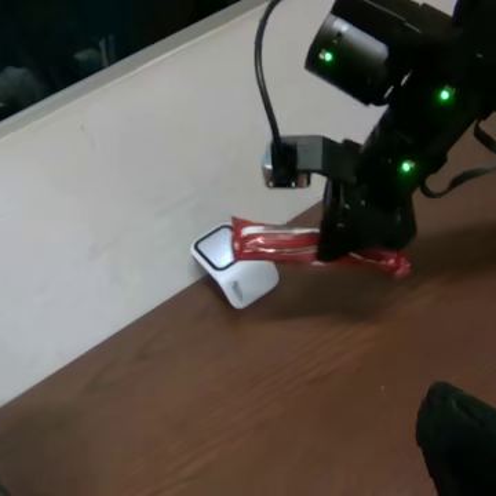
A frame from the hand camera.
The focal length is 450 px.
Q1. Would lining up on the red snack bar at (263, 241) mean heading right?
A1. yes

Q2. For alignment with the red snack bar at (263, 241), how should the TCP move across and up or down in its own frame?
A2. right by 0.064 meters, then down by 0.124 meters

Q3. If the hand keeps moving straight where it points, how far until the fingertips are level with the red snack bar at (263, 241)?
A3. 0.346 meters

